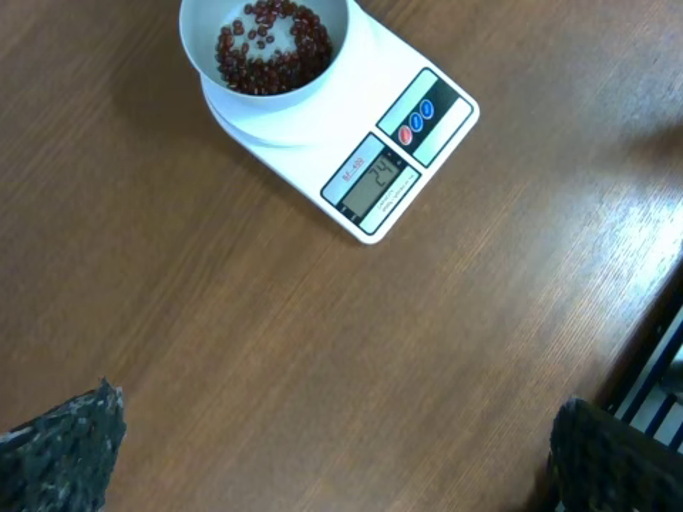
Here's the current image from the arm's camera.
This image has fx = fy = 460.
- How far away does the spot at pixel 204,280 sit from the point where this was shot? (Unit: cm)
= 38.7
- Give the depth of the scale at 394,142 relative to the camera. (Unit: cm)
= 38.0
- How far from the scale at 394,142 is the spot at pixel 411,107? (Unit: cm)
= 3.4
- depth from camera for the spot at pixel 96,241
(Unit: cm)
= 39.2
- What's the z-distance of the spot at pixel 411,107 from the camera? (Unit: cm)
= 38.3
